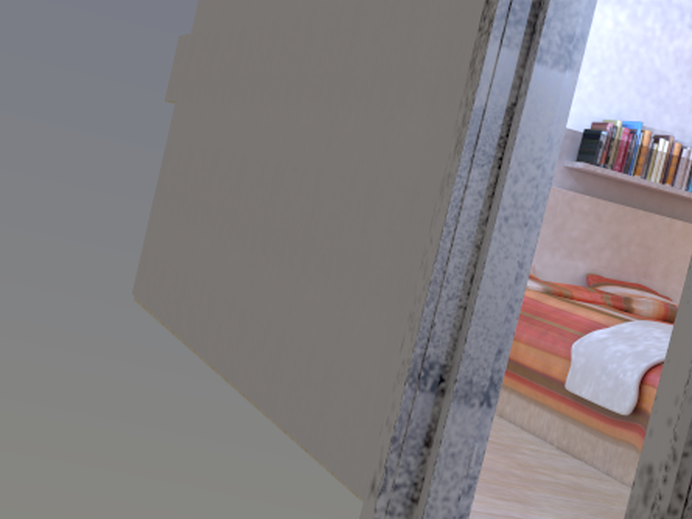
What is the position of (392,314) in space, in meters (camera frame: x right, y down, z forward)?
(0.11, 0.13, 3.31)

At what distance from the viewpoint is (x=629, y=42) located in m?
7.22

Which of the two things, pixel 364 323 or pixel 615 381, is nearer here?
pixel 364 323

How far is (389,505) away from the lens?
2683mm

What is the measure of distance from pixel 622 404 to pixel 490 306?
5.74 feet

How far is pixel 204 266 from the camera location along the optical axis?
5.30 meters

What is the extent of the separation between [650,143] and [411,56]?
12.5ft

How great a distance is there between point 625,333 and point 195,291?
5.59 ft

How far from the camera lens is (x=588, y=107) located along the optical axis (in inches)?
283

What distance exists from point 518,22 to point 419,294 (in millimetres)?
557

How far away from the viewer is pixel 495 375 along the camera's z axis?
2697 millimetres

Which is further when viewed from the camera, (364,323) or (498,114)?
(364,323)

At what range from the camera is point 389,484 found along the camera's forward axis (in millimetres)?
2682

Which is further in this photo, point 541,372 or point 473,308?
point 541,372

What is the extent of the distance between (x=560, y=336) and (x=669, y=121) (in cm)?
283

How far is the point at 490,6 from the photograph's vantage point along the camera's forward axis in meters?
2.67

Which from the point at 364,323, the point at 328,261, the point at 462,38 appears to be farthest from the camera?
the point at 328,261

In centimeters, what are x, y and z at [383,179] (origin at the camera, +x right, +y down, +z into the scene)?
(10, -21, 358)

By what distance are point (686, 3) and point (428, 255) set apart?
5070 millimetres

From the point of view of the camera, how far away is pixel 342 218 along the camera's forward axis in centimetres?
383

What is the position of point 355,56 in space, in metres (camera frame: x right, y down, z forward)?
(0.03, -0.59, 4.04)

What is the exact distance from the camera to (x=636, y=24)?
7.23 metres

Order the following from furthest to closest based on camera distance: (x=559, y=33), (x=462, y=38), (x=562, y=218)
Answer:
(x=562, y=218)
(x=462, y=38)
(x=559, y=33)
